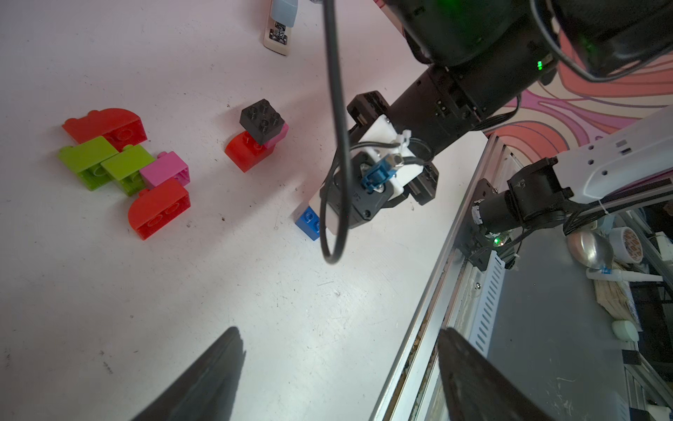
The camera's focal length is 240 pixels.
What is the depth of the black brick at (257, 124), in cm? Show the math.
Physical span ≈ 3.6 cm
Edge pixels: (248, 132), (274, 110)
Span in pixels = √((274 - 248)² + (132 - 110)²) = 34 px
Distance from the camera = focal length · physical span / span in pixels = 240 · 3.6 / 34 = 25.4 cm
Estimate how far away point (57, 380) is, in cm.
16.0
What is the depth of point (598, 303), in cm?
55.9
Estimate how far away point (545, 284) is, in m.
0.48
